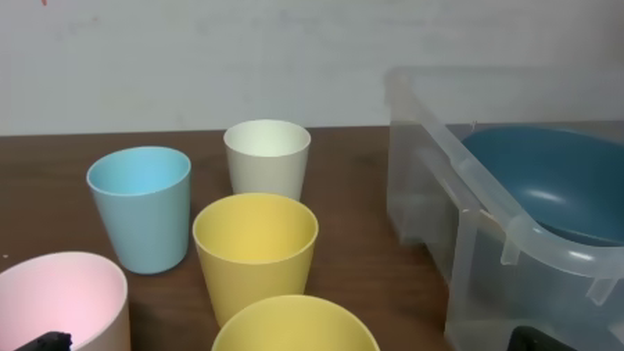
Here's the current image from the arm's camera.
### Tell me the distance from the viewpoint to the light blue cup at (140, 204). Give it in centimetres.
Roughly 31.2 centimetres from the viewpoint.

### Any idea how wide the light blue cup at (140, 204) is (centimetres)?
Something like 6.6 centimetres.

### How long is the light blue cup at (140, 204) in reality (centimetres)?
My estimate is 10.0 centimetres.

